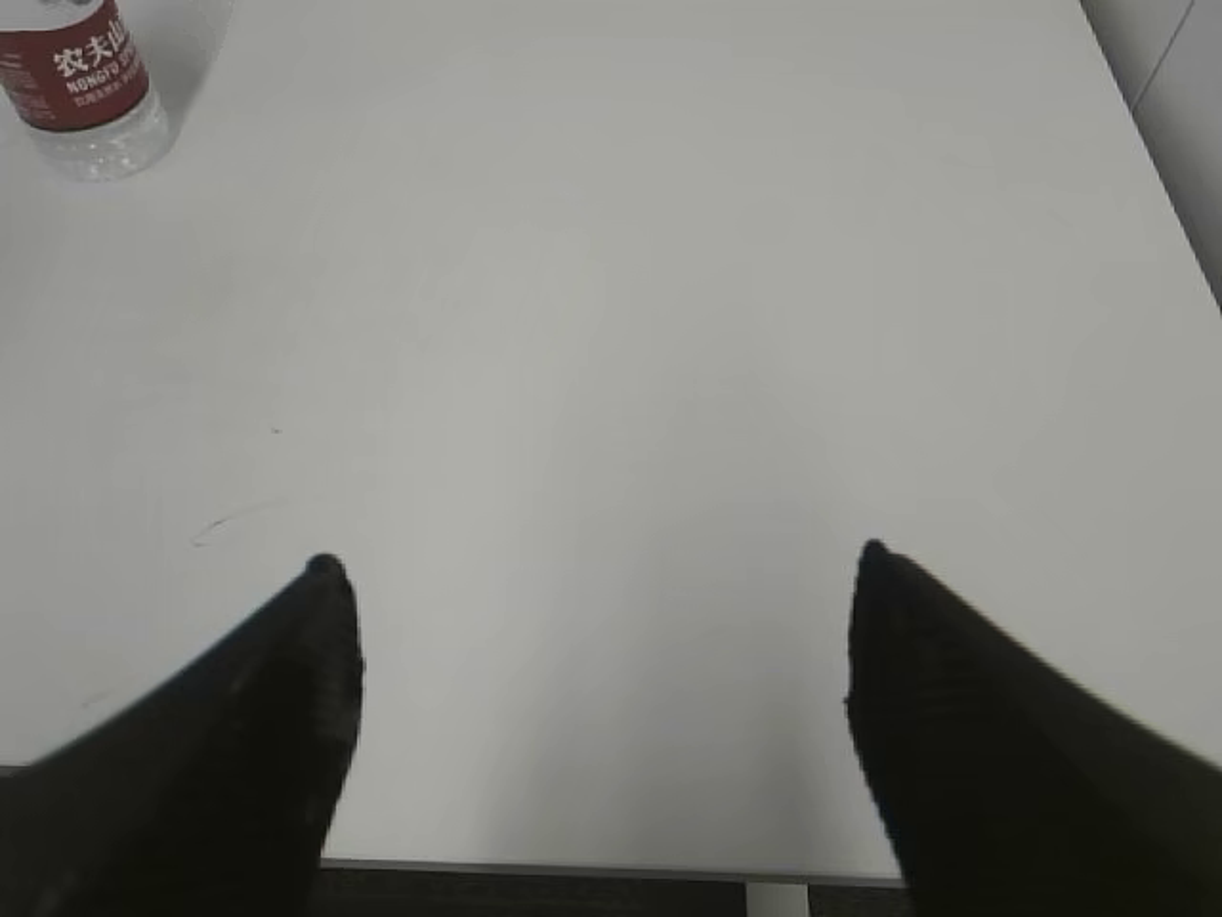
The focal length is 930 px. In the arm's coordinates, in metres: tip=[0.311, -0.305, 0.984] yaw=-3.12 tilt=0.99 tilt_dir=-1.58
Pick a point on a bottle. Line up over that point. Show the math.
Bottle: pixel (73, 77)
Spot straight below the gripper: (568, 861)
Gap right in the picture: about -0.228 m
Gap up in the picture: about 0.329 m
Picture right, in the arm's axes = (cos(yaw), sin(yaw)) = (cos(-3.12), sin(-3.12)) = (-1.000, -0.022)
Picture up, in the arm's axes = (-sin(yaw), cos(yaw)) = (0.022, -1.000)
Move = gap right * picture right + gap up * picture up = -0.228 * (-1.000, -0.022) + 0.329 * (0.022, -1.000) = (0.235, -0.324) m
Target = tip + move = (0.311, -0.305) + (0.235, -0.324) = (0.546, -0.629) m
Length of the move = sqrt(0.235^2 + (-0.324)^2) = 0.400 m
Already lined up (within 0.02 m)? 0.400 >= 0.02, so no
